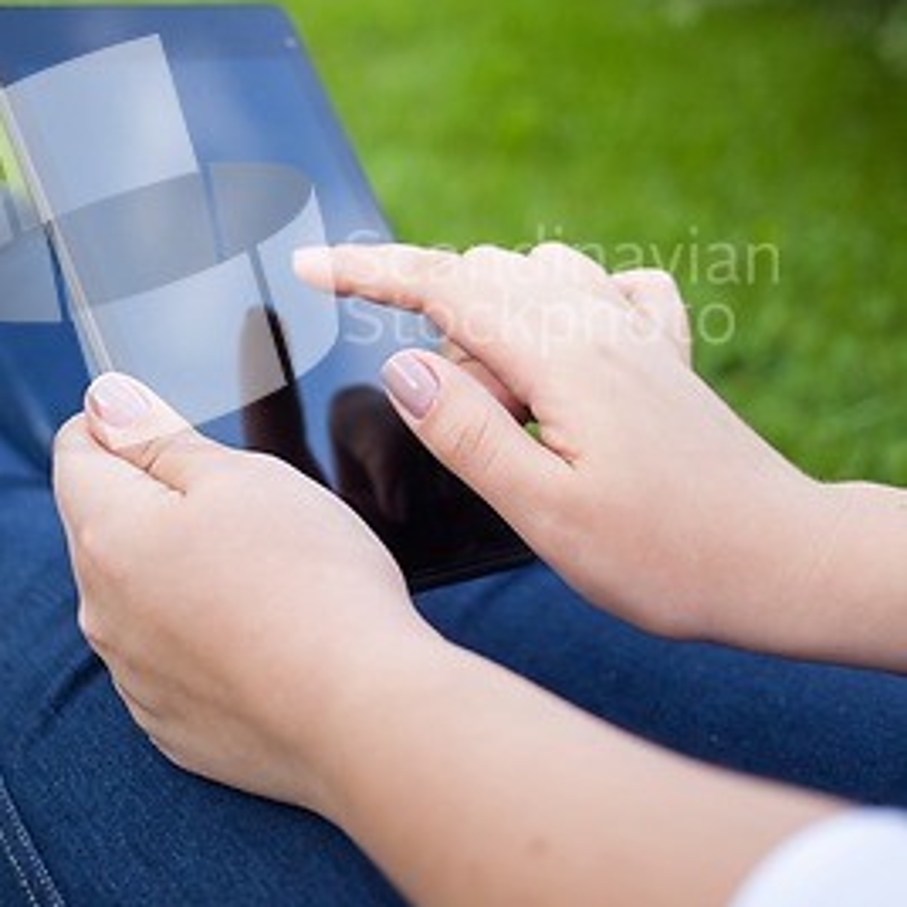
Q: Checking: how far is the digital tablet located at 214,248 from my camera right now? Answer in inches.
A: Maybe 25.8 inches.
